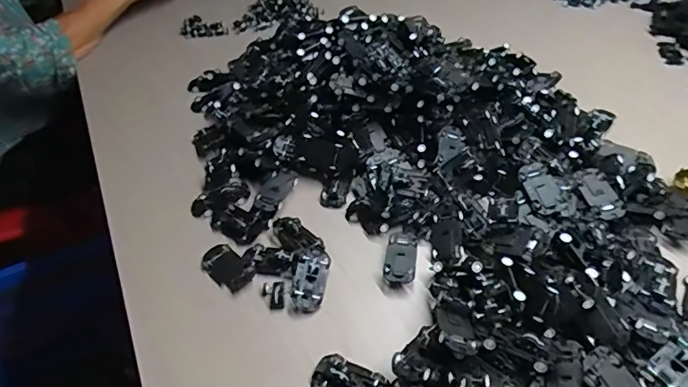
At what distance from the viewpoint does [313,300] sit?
1.474ft

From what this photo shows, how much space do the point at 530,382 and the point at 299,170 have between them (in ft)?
1.074

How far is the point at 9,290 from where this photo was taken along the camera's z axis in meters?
1.048

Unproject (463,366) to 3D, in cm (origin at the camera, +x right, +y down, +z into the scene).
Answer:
(9.2, 13.3, 36.9)

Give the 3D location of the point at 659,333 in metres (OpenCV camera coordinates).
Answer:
(0.254, 0.112, 0.380)

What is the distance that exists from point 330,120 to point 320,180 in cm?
7.4

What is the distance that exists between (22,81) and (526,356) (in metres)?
0.915

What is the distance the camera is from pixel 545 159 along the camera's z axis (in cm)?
50.5

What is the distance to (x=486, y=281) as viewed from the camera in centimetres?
41.4

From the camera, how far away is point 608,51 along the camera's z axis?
72.4 cm

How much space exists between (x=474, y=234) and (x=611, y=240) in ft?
0.399

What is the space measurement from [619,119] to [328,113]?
374 millimetres

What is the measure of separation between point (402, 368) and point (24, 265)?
969 mm

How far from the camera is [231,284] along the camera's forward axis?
472mm

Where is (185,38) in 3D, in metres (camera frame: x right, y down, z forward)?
(-0.297, -0.293, 0.903)

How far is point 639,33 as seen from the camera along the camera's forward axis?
75.2 centimetres

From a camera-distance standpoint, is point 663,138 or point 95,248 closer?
point 663,138

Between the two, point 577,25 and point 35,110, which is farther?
point 35,110

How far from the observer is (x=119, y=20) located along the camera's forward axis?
1009mm

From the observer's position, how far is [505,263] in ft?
1.371

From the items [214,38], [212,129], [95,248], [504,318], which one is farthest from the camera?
[95,248]

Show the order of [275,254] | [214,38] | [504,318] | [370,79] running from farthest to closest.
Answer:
[214,38] > [370,79] > [275,254] > [504,318]

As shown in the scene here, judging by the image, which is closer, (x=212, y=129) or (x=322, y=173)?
(x=322, y=173)
